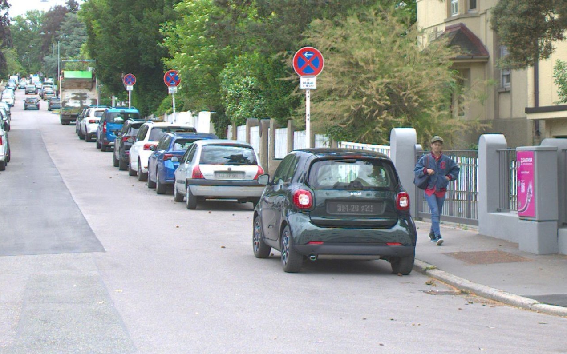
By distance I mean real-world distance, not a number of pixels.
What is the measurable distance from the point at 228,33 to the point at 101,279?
26211mm

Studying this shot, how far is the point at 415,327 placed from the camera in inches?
552

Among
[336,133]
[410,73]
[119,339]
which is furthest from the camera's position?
[336,133]

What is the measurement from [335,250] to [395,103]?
1599 cm

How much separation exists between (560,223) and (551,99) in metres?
19.7

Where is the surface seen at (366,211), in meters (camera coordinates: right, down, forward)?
(1.02, 0.42, 18.83)

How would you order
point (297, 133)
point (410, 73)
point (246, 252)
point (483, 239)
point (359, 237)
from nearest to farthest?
point (359, 237) < point (246, 252) < point (483, 239) < point (410, 73) < point (297, 133)

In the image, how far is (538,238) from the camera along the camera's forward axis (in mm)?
20621

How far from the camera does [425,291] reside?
1775cm

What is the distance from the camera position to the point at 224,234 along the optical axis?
25134 mm

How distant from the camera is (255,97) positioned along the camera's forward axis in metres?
50.0

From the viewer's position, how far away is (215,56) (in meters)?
51.8

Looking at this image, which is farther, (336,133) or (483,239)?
(336,133)

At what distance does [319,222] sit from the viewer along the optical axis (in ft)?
61.4

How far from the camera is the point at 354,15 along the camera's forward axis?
3707 cm

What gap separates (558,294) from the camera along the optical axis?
1678 cm

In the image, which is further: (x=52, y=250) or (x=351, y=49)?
(x=351, y=49)

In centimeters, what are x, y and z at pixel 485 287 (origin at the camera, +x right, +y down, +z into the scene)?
(233, 127, 1763)

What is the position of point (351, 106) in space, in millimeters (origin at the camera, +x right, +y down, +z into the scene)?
(1518, -1554, 34110)

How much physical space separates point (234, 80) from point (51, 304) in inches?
1438

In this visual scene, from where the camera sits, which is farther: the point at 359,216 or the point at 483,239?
the point at 483,239

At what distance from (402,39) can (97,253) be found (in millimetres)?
16162

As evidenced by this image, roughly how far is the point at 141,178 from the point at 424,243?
69.5 ft
